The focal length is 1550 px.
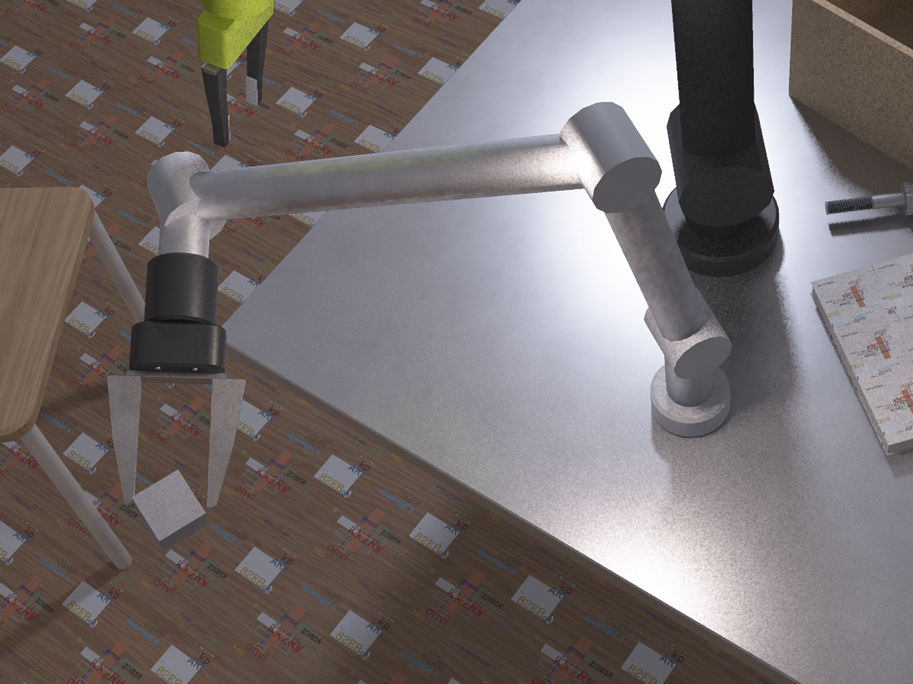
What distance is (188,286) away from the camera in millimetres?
1452

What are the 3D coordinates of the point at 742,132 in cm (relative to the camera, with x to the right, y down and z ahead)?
(29.1, -21.3, 157.1)

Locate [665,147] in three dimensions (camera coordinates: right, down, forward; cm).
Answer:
(24.7, -23.0, 183.5)

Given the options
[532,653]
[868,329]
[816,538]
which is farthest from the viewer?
[532,653]

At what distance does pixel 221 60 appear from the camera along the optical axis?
1.436 m

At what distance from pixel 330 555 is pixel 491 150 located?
1.276 m

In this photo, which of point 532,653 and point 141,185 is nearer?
point 532,653

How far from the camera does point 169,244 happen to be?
4.848ft

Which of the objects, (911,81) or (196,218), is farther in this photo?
(911,81)

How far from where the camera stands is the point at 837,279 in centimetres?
167.0

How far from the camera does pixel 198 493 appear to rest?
100.72 inches

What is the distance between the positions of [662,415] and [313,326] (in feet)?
1.379

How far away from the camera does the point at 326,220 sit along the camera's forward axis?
6.067ft

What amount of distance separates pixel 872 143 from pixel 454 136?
1.622ft

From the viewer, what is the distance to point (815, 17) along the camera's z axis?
1.716 metres

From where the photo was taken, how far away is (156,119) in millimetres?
3053

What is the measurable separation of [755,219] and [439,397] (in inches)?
15.83
